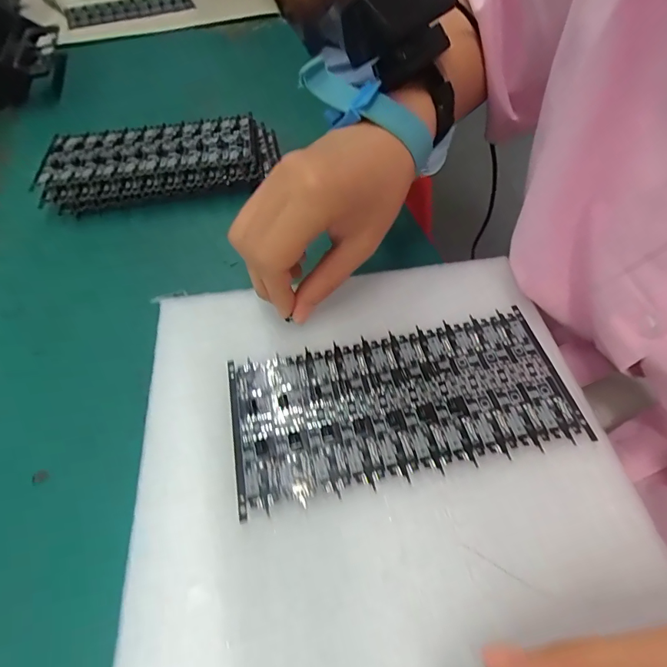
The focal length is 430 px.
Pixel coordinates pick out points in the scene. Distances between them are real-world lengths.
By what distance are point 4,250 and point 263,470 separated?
0.261 metres

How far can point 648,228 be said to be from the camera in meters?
0.186

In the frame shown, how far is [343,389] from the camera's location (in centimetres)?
22.1

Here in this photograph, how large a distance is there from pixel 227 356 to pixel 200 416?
36 millimetres

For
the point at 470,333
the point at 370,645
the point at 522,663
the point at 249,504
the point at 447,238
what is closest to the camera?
the point at 522,663

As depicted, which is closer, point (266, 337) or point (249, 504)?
point (249, 504)

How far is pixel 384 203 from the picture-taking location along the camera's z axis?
0.743 ft

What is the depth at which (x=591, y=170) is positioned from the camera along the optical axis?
0.646 feet

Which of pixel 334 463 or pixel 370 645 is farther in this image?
pixel 334 463

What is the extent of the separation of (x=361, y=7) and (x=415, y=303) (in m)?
0.156

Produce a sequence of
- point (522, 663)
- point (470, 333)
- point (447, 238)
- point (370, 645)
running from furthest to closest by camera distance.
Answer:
point (447, 238) → point (470, 333) → point (370, 645) → point (522, 663)

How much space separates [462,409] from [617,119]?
0.463 feet

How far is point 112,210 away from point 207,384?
0.187m

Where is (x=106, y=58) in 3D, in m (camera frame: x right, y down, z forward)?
(-0.282, -0.342, 0.539)

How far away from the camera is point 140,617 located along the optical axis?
0.166 m

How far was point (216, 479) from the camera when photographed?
200mm

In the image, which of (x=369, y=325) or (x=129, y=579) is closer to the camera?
(x=129, y=579)

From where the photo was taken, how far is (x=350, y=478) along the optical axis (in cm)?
19.4

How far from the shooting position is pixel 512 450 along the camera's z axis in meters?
0.199

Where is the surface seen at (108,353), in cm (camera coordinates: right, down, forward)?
(-13.5, 1.2, 26.1)

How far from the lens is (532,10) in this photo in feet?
0.819

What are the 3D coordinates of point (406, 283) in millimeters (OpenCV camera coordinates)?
(45, -31, 269)

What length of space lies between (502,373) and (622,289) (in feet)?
0.219
